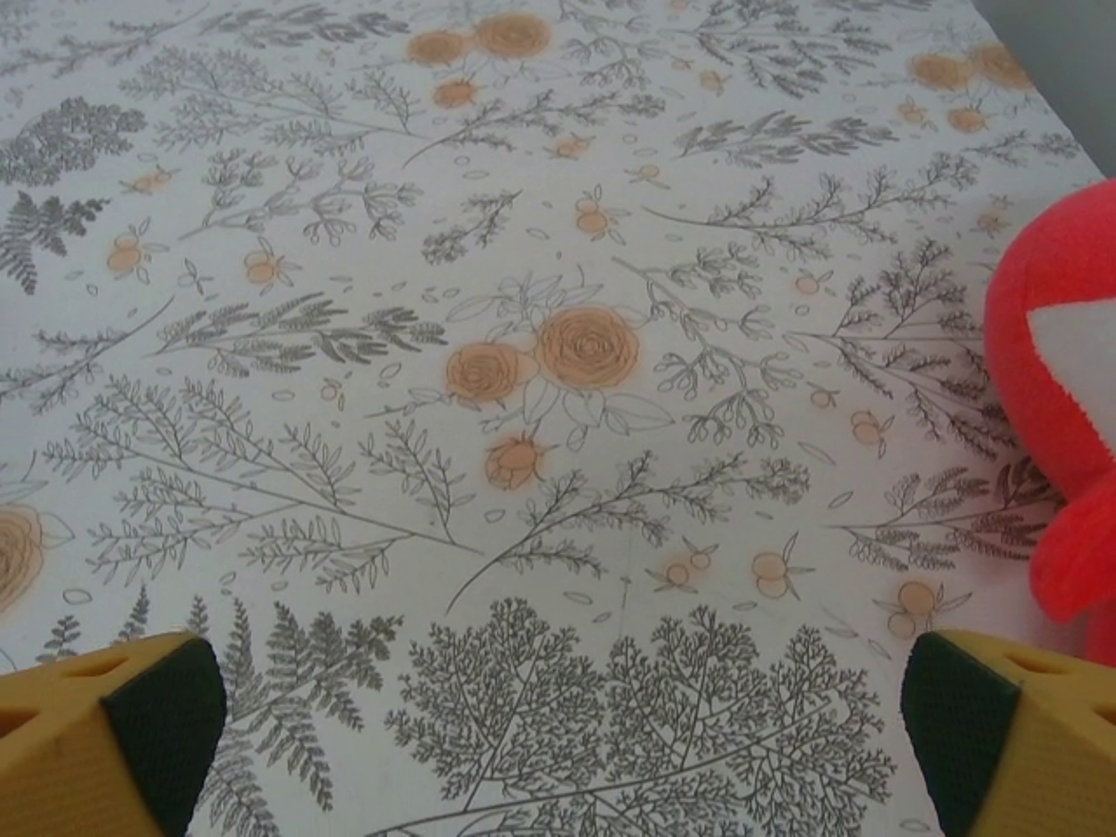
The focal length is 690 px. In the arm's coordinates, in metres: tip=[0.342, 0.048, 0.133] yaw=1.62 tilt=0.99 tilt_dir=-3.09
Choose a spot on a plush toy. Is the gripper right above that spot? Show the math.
Plush toy: pixel (1052, 295)
Spot straight below the gripper: (565, 745)
Offset right in the image ≈ 0.141 m
Offset up in the image ≈ 0.110 m
Image right, in the arm's axes = (cos(yaw), sin(yaw)) = (cos(1.62), sin(1.62)) = (-0.049, 0.999)
Image up, in the arm's axes = (-sin(yaw), cos(yaw)) = (-0.999, -0.049)
Move = offset right × image right + offset up × image up = 0.141 × (-0.049, 0.999) + 0.110 × (-0.999, -0.049) = (-0.117, 0.135) m
Target = tip + move = (0.342, 0.048) + (-0.117, 0.135) = (0.225, 0.183) m
Distance to move = √((-0.117)² + 0.135²) = 0.179 m
Lined up (within 0.02 m)? 0.179 ≥ 0.02, so no
